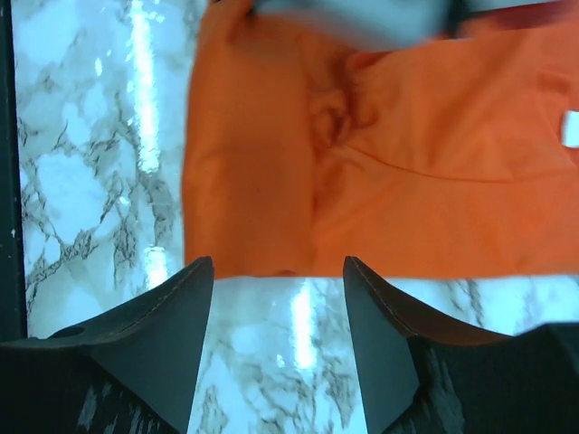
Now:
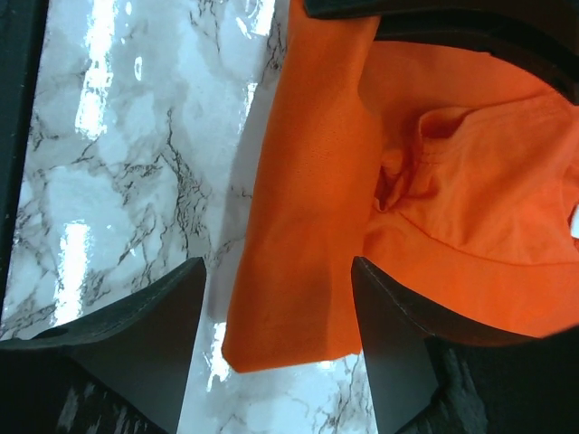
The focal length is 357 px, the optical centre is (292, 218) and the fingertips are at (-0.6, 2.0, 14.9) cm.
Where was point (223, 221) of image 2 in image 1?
[177, 176]
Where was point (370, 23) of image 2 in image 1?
out of view
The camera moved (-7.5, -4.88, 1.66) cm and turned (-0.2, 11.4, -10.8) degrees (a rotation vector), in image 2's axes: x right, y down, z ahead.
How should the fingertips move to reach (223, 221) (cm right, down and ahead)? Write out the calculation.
Same point in image 1: (177, 176)
Lens distortion: small
With the camera's turn undone = (177, 176) rotated by (0.2, -11.4, 10.8) degrees = (104, 141)
Parallax in x = 104 − 223 = -119 px
Pixels from centre = 104 − 292 = -188 px
Depth = (focal length × move right − pixels from centre × move ahead) ÷ parallax = (357 × (-7.5) − (-188) × 1.66) ÷ (-119) = (-2677.5 − (-312.08)) ÷ (-119) = -2365.42 ÷ (-119) = 19.9 cm
Right of the camera = (x − centre x) × depth ÷ focal length = (223 − 292) × 19.9 ÷ 357 = -3.8 cm
Down from the camera = (y − centre y) × depth ÷ focal length = (221 − 218) × 19.9 ÷ 357 = 0.2 cm
Offset = (right, down, depth) − fingertips = (-3.8, 0.2, 19.9) − (-0.6, 2.0, 14.9) = (-3.2, -1.8, 5.0) cm
Between the fingers? no
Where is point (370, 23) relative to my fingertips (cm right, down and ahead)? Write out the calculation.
Same point in image 1: out of view, so can't triangulate
Depth by eye ≈ 15.1 cm
Right of the camera ≈ 3.4 cm
Down from the camera ≈ -8.4 cm
Offset = (right, down, depth) − fingertips = (3.4, -8.4, 15.1) − (-0.6, 2.0, 14.9) = (4.0, -10.4, 0.2) cm
Between the fingers? no
